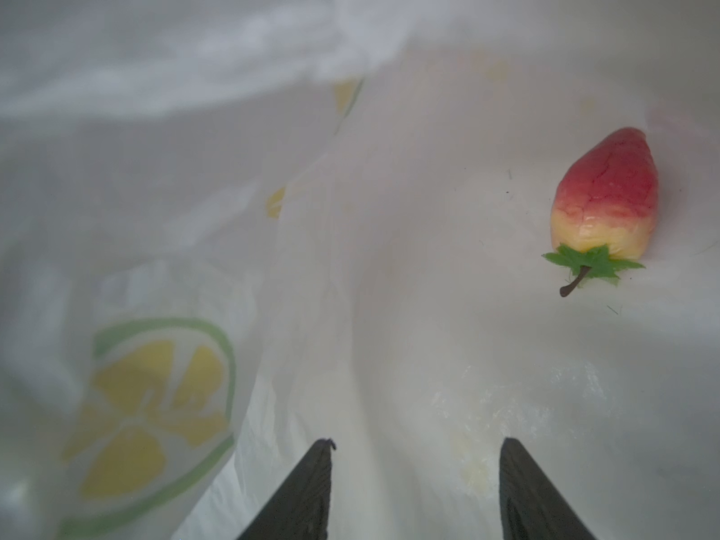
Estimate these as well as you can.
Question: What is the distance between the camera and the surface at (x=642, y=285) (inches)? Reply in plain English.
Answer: The surface at (x=642, y=285) has a depth from the camera of 5.5 inches.

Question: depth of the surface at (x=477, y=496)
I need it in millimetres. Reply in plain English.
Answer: In camera coordinates, the surface at (x=477, y=496) has a depth of 162 millimetres.

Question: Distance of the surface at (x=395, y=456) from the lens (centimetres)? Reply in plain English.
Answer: From where the picture was taken, the surface at (x=395, y=456) is about 20.6 centimetres away.

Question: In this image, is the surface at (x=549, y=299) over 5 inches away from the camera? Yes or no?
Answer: yes

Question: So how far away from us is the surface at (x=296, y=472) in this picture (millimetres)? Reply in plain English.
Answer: From where the picture was taken, the surface at (x=296, y=472) is about 78 millimetres away.

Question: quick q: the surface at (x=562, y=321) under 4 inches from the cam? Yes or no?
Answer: no

